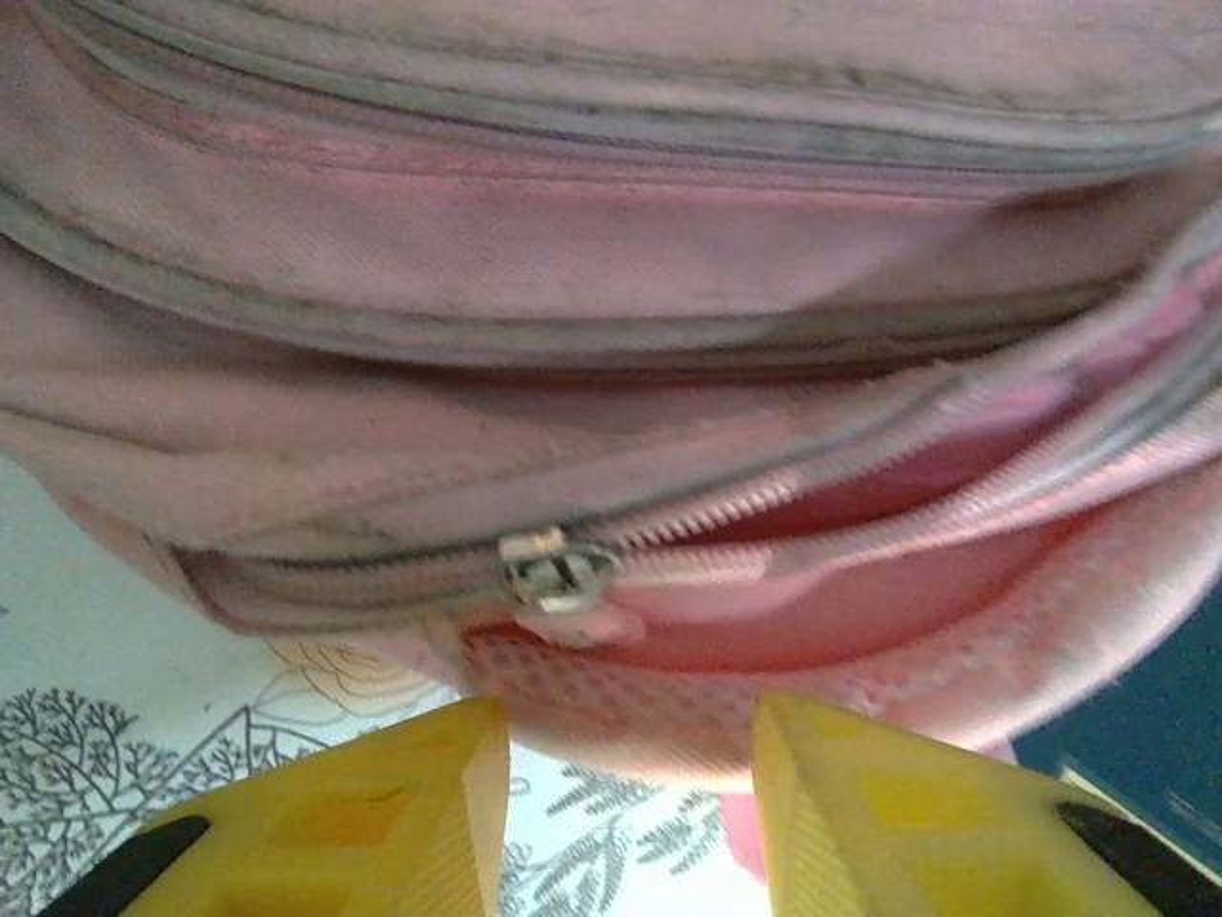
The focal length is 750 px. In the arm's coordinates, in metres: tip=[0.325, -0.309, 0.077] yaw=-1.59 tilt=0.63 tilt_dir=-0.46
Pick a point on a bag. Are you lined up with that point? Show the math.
Bag: at (631, 371)
Going straight down, the gripper lands at: (592, 701)
Offset right in the image ≈ 0.005 m
Offset up in the image ≈ 0.050 m
Image right, in the arm's axes = (cos(yaw), sin(yaw)) = (cos(-1.59), sin(-1.59)) = (-0.019, -1.000)
Image up, in the arm's axes = (-sin(yaw), cos(yaw)) = (1.000, -0.019)
Move = offset right × image right + offset up × image up = 0.005 × (-0.019, -1.000) + 0.050 × (1.000, -0.019) = (0.050, -0.006) m
Target = tip + move = (0.325, -0.309) + (0.050, -0.006) = (0.375, -0.315) m
Distance to move = √(0.050² + (-0.006)²) = 0.050 m
Lined up (within 0.02 m)? 0.050 ≥ 0.02, so no
